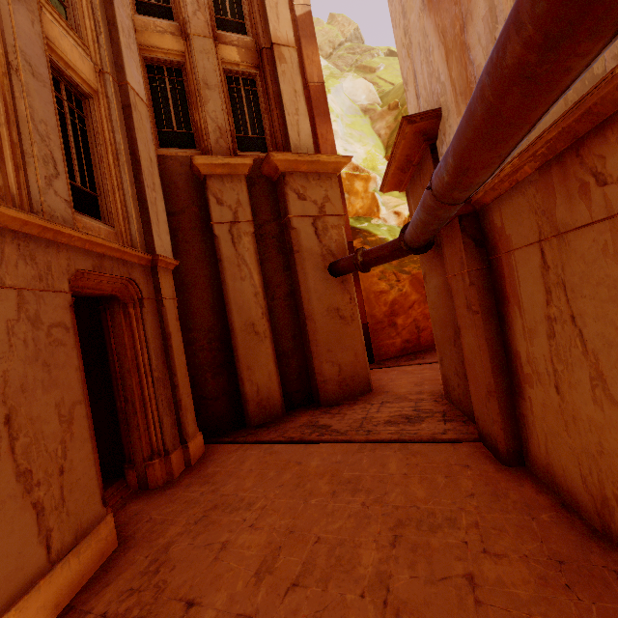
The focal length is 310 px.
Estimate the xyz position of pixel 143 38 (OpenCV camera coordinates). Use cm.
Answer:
(-463, -757, 863)

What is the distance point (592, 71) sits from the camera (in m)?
2.49

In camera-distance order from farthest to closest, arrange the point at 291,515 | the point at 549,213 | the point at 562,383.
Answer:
1. the point at 291,515
2. the point at 562,383
3. the point at 549,213

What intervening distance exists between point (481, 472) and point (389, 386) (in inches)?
215

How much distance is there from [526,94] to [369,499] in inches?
190

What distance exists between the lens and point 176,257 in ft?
27.9

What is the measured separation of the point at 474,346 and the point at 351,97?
91.7ft

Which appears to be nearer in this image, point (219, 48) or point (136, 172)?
point (136, 172)

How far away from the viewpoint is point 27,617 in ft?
10.2

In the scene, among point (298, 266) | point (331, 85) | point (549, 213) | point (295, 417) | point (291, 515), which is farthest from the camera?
point (331, 85)

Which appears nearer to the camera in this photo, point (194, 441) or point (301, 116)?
point (194, 441)

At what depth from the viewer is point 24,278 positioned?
3791 millimetres

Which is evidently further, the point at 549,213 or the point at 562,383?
the point at 562,383

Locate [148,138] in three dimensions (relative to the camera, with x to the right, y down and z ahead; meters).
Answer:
(-3.80, -4.03, 7.30)

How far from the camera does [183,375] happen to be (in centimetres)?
714

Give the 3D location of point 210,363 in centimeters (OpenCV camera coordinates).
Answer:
(-276, 152, 862)

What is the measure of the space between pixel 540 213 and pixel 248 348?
23.5 feet

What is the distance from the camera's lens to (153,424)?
20.2 feet

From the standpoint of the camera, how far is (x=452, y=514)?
3.90 meters

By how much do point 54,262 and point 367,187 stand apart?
1697 cm

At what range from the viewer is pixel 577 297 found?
299 centimetres

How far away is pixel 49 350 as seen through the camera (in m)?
3.96

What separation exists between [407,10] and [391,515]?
9080mm
